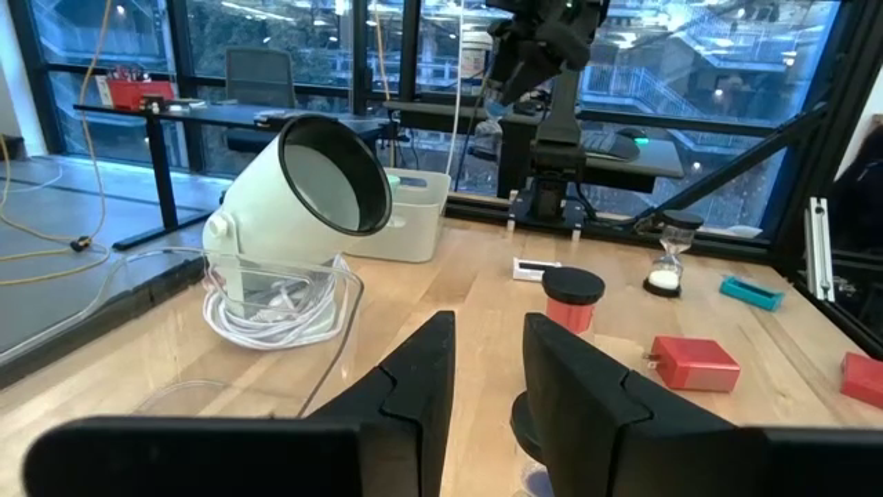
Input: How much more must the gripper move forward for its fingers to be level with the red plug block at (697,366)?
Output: 22.2 centimeters.
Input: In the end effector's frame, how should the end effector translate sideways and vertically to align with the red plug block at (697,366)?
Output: 20.0 centimeters right, 16.1 centimeters down.
